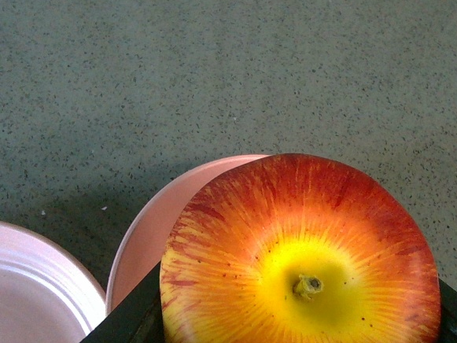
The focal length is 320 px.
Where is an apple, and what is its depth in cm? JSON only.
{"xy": [297, 268], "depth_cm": 7.1}
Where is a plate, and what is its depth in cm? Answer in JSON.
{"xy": [53, 300], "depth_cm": 16.1}
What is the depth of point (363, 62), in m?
0.281
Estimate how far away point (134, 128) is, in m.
0.223
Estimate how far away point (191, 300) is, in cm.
6.6
